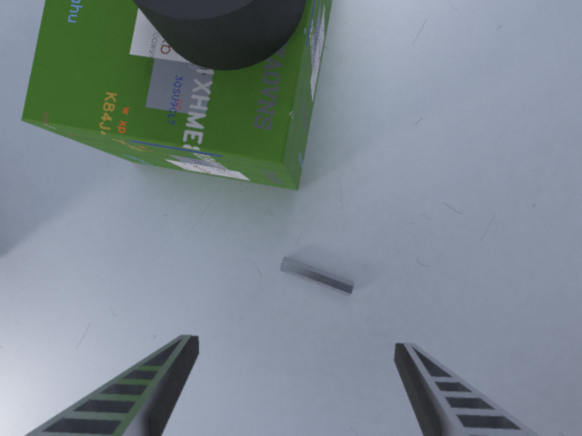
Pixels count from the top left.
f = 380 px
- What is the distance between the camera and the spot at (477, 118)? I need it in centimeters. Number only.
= 21
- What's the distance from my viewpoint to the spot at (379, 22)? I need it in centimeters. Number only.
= 22
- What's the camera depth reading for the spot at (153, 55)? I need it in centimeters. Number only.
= 14
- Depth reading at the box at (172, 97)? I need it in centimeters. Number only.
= 14
